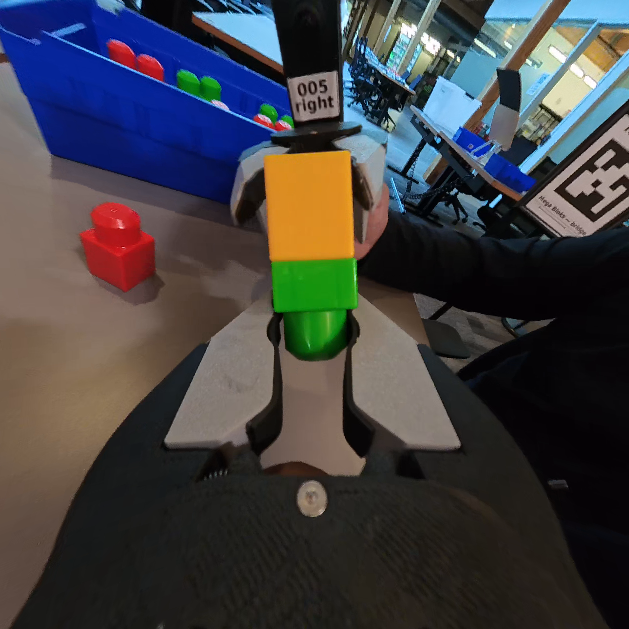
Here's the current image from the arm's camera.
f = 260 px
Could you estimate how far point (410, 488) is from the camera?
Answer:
About 5.1 cm
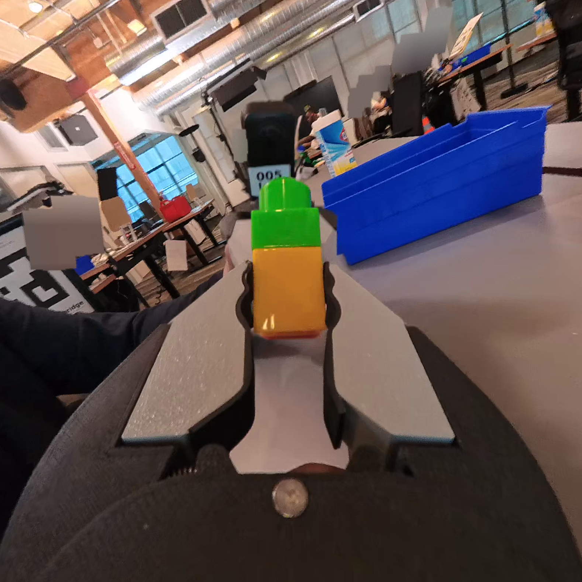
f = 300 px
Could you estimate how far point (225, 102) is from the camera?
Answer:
About 154.6 cm
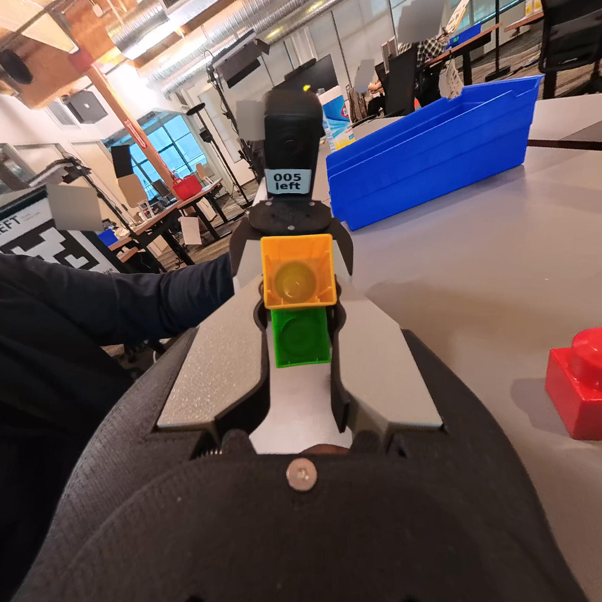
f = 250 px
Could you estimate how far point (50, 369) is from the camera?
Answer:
About 31.7 cm
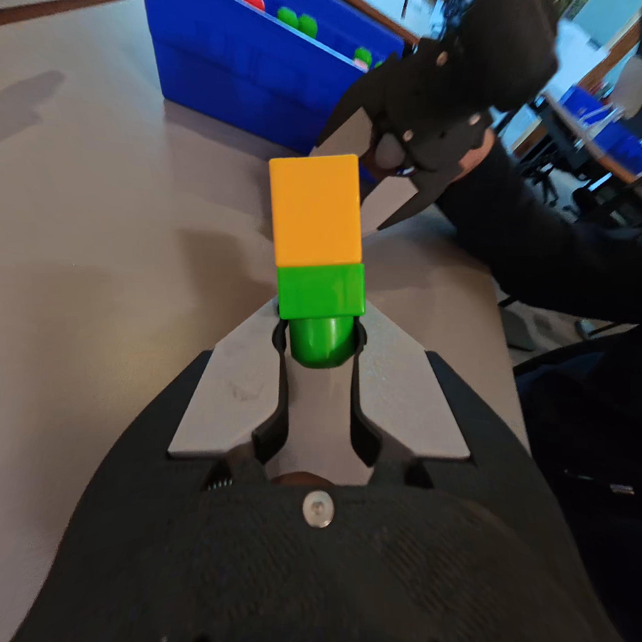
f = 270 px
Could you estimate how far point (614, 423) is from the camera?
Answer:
About 30.1 cm
